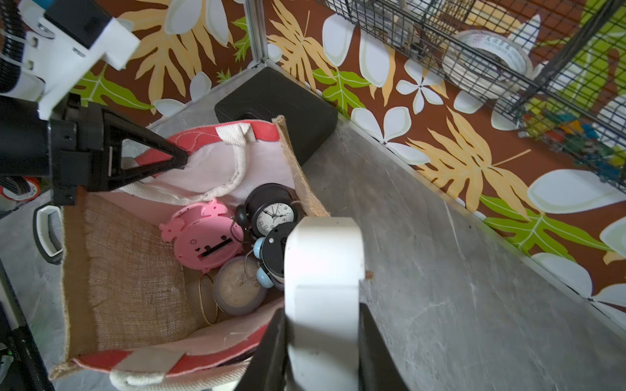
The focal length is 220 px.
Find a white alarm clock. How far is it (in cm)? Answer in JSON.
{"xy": [321, 288], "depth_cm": 7.8}
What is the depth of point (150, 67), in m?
0.516
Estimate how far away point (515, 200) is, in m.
0.426
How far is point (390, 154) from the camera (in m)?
0.556
